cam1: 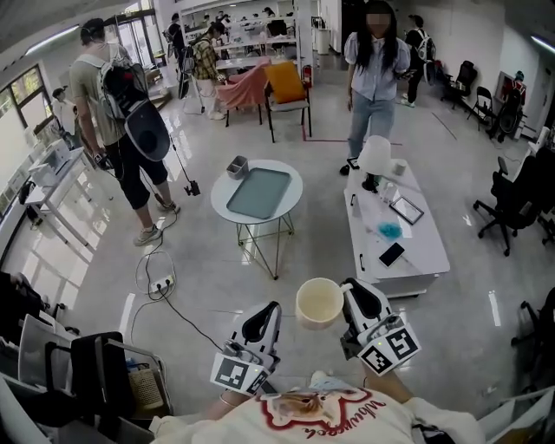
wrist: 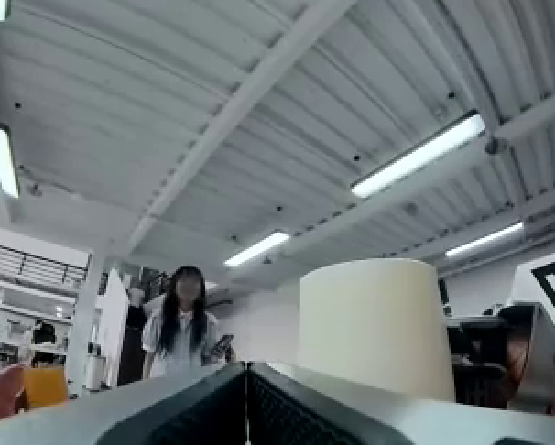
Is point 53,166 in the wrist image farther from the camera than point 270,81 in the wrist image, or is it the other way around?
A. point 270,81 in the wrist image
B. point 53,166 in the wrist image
B.
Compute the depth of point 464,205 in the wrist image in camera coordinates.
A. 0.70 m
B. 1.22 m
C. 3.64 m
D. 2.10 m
C.
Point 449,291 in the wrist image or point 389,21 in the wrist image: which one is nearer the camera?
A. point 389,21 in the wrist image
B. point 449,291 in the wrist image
A.
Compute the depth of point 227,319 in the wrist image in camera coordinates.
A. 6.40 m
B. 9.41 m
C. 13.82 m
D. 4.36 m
A.
